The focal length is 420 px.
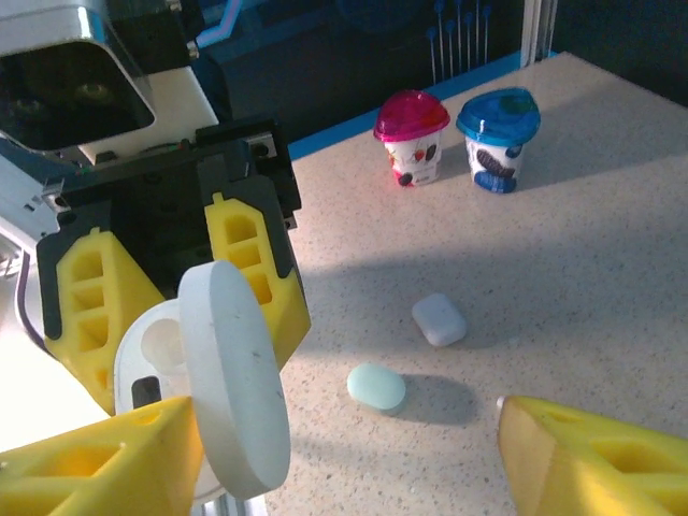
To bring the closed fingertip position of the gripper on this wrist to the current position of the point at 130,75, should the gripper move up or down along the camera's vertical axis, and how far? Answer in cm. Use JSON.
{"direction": "up", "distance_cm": 8.7}

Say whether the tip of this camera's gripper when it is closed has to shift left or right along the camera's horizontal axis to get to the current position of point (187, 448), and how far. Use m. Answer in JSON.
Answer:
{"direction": "left", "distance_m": 0.033}

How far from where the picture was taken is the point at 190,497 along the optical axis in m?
0.086

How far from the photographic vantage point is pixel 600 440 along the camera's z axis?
0.069 meters

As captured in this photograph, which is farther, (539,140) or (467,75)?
(467,75)

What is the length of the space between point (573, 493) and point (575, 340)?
0.400 m

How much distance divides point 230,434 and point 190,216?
110mm

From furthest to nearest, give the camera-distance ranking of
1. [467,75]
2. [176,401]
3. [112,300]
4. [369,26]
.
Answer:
[467,75] → [369,26] → [112,300] → [176,401]

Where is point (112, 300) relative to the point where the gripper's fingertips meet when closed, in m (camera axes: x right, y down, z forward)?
(-0.078, -0.022, 0.044)

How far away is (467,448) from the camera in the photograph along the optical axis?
371 mm

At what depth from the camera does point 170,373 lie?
4.84 inches

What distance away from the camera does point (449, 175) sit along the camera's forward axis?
2.012 feet

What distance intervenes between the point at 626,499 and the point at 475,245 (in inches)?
19.05

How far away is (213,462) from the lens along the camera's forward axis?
8.9cm

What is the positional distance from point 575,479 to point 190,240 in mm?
165

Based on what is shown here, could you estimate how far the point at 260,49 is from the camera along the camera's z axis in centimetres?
66.3

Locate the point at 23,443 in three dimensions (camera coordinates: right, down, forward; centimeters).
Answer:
(-37.0, 20.8, 47.8)

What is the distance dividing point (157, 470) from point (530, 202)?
55.8 cm

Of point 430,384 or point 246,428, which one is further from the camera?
point 430,384

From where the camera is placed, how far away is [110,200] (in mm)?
155

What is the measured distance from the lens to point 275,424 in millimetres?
109

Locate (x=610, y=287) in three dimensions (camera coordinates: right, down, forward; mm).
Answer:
(279, 27, 441)

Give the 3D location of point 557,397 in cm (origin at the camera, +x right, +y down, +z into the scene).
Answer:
(19.4, 12.3, 38.2)

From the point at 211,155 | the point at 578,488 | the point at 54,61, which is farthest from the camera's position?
the point at 211,155

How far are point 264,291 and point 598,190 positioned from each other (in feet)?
1.742

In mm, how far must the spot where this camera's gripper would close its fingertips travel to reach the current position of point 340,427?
341
